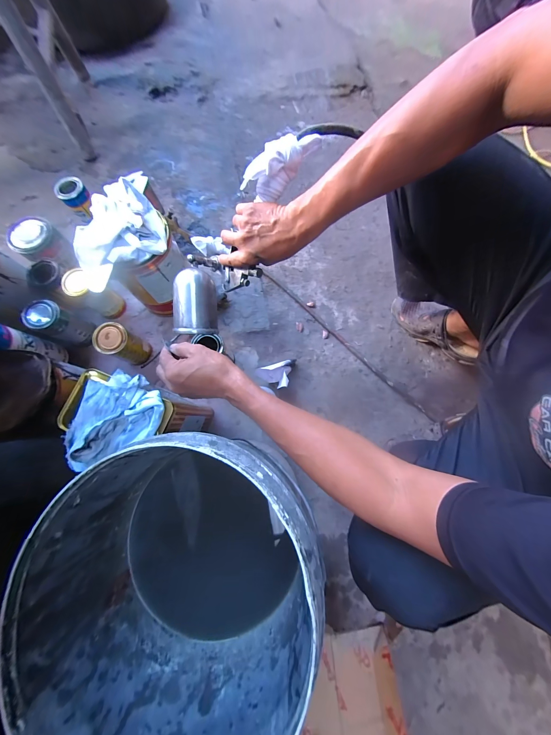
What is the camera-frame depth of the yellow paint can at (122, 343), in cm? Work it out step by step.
Edges: (93, 332), (152, 353)
Physical size across the view ≈ 15.7 cm
Apparent size = √((152 − 93)² + (353 − 332)²) = 63 px
Focal length ≈ 250 px
Depth = focal length × physical size / apparent size = 250 × 15.7 / 63 = 62.3 cm
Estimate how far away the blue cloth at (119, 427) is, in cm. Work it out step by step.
Edges: (64, 444), (161, 396)
Physical size across the view ≈ 17.1 cm
Apparent size = √((161 − 64)² + (444 − 396)²) = 108 px
Depth = focal length × physical size / apparent size = 250 × 17.1 / 108 = 39.6 cm
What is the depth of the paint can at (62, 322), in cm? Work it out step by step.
Edges: (22, 311), (92, 339)
Physical size across the view ≈ 18.8 cm
Apparent size = √((92 − 22)² + (339 − 311)²) = 75 px
Depth = focal length × physical size / apparent size = 250 × 18.8 / 75 = 62.7 cm
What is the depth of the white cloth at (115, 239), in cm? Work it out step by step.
Edges: (75, 256), (155, 207)
Physical size across the view ≈ 18.7 cm
Apparent size = √((155 − 75)² + (256 − 207)²) = 94 px
Depth = focal length × physical size / apparent size = 250 × 18.7 / 94 = 49.7 cm
